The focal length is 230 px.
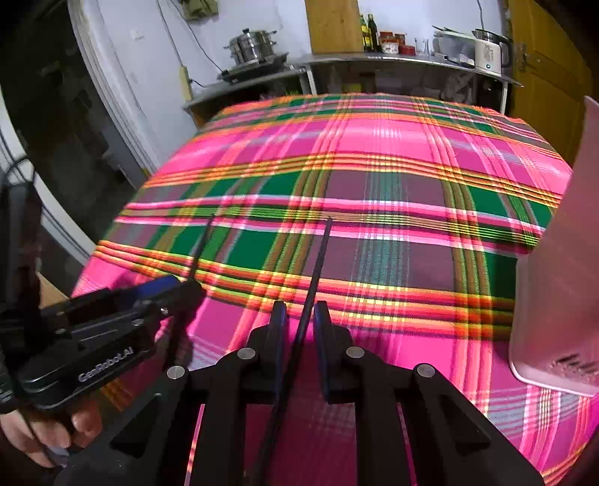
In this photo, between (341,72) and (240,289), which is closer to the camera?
(240,289)

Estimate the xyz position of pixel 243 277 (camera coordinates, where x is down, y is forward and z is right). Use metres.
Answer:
(0.020, 0.167, -0.040)

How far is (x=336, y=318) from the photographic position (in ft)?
0.433

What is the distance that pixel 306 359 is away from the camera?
12.1 centimetres

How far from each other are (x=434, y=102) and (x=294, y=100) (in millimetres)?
284

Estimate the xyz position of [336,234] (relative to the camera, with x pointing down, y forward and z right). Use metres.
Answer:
(-0.012, 0.169, 0.029)

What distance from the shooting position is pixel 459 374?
0.091 meters

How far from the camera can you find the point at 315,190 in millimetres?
201

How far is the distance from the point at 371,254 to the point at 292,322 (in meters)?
0.070

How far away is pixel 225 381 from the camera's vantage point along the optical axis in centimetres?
6.4

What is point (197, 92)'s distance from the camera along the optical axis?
41.77 inches

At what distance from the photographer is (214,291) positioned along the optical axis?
166mm

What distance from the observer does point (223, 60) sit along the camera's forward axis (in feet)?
3.608

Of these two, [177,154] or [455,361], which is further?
[177,154]

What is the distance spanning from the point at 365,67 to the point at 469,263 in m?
1.373

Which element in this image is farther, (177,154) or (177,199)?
(177,154)

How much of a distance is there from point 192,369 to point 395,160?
0.820 ft
